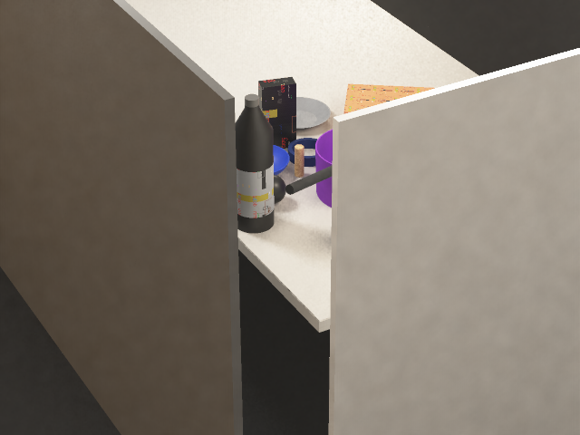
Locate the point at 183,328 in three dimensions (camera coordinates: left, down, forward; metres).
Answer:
(0.220, 0.230, 3.197)

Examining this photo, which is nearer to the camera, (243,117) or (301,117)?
(243,117)

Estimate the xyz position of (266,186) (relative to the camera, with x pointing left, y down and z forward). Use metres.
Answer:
(0.049, -0.067, 3.302)

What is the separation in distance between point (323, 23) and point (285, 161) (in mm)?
791

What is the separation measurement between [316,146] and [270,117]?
20.9 centimetres

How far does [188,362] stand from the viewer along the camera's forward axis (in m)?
3.22

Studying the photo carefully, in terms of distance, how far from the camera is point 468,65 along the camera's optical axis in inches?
157.50

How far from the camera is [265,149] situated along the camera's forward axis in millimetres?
3253

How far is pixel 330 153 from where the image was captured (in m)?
3.53

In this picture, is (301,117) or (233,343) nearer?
(233,343)

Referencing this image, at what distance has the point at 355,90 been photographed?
3.74 meters

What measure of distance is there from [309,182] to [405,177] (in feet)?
1.39

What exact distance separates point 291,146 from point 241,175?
364 millimetres

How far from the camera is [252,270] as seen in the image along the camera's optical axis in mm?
4406

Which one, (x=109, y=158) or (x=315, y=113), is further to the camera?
(x=315, y=113)

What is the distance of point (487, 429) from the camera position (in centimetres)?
339.3

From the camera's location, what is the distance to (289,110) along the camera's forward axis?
11.836 ft

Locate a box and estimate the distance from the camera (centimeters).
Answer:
(279, 108), 359.8 centimeters
